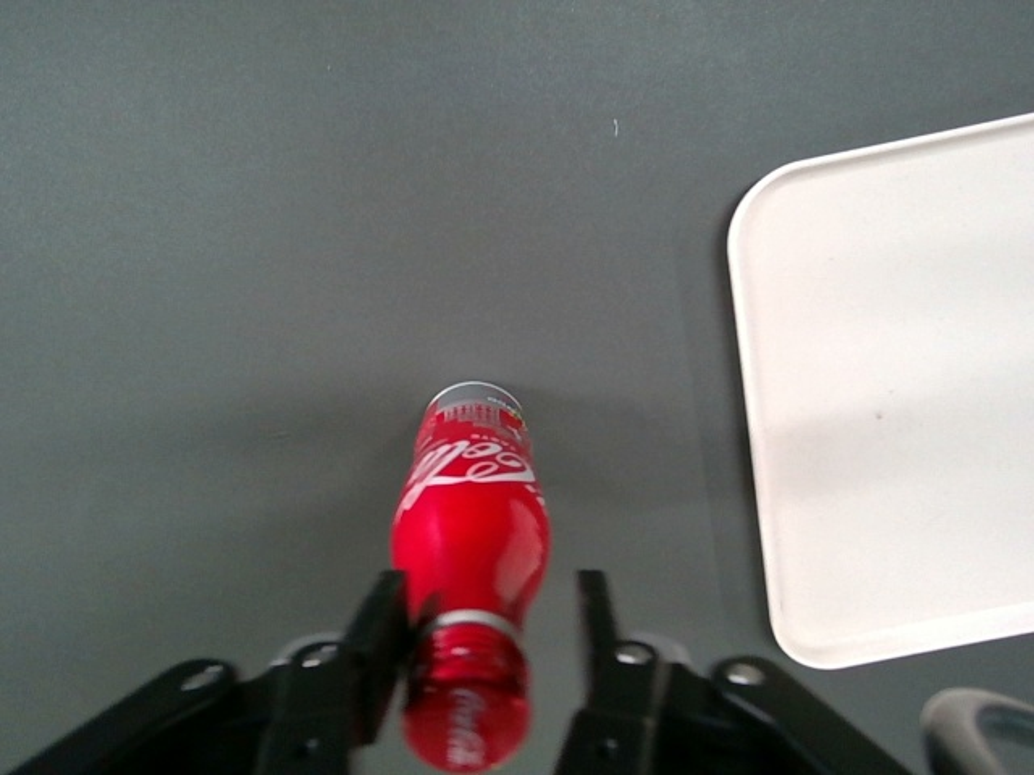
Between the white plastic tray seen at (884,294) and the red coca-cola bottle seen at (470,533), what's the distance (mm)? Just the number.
244

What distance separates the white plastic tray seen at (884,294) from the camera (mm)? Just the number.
294

